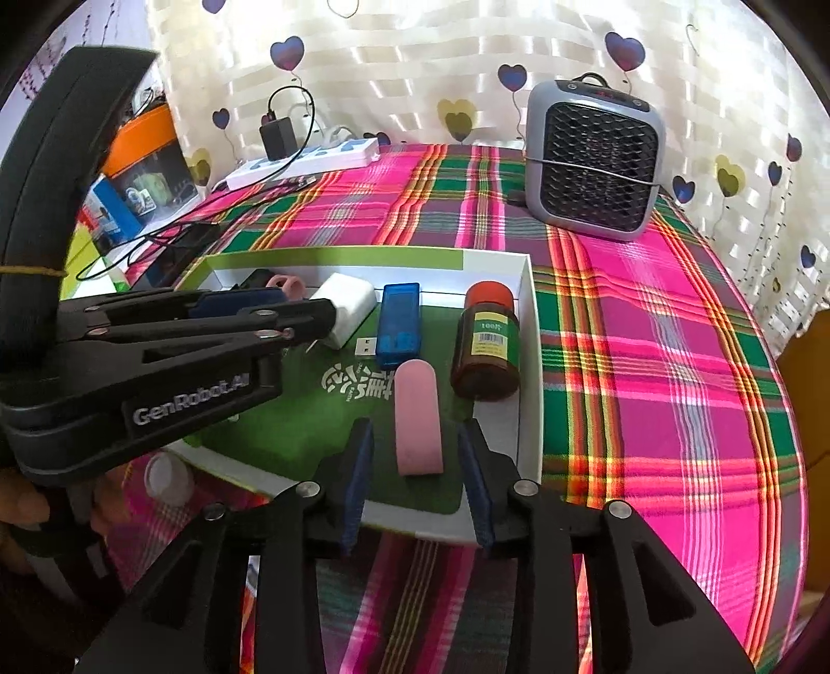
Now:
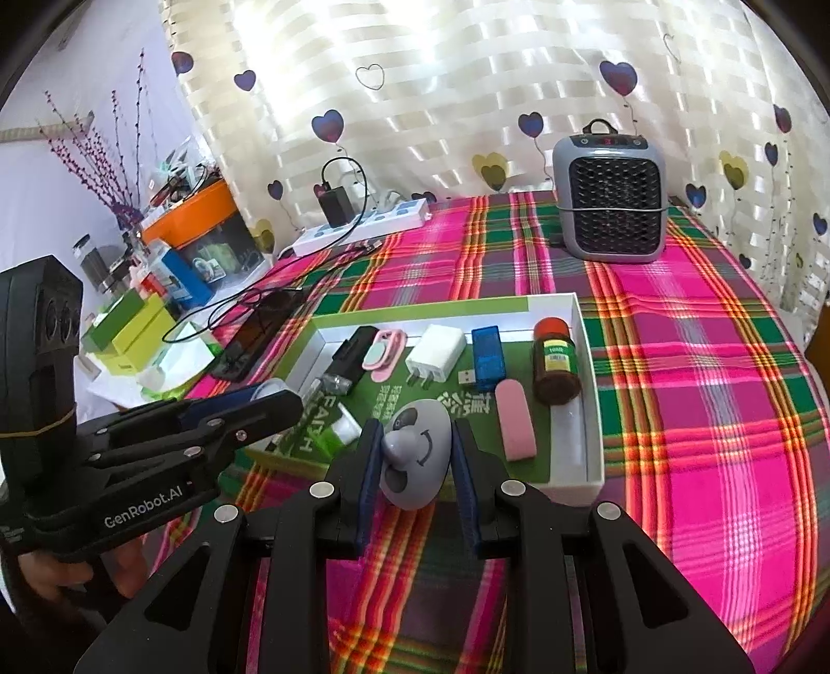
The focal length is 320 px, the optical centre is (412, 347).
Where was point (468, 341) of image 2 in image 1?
[378, 299]
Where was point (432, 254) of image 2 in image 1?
[367, 195]
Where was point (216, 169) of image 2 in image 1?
[162, 93]
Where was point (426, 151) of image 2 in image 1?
[388, 88]
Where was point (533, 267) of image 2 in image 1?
[481, 221]
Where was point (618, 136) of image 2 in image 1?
[614, 91]
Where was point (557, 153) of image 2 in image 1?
[536, 97]
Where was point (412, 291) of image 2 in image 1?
[332, 232]
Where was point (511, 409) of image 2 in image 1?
[413, 403]
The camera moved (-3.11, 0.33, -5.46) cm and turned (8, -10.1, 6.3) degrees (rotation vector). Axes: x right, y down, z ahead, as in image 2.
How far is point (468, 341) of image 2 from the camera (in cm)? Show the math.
Match in image 1: (378, 299)
Lens distortion: small
Corrected for the turn = (378, 299) rotated by (-8, 10.1, -6.3) degrees = (432, 345)
Parallax in x = 432 - 468 = -36 px
Pixels from centre = 432 - 412 = 20 px
Depth = (focal length × move right - pixels from centre × move ahead) / parallax = (320 × (-3.11) - 20 × (-5.46)) / (-36) = (-995.2 - (-109.2)) / (-36) = -886 / (-36) = 24.6 cm
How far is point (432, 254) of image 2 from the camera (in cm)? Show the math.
Match in image 1: (367, 195)
Lens distortion: too large to triangulate
Depth ≈ 39.0 cm
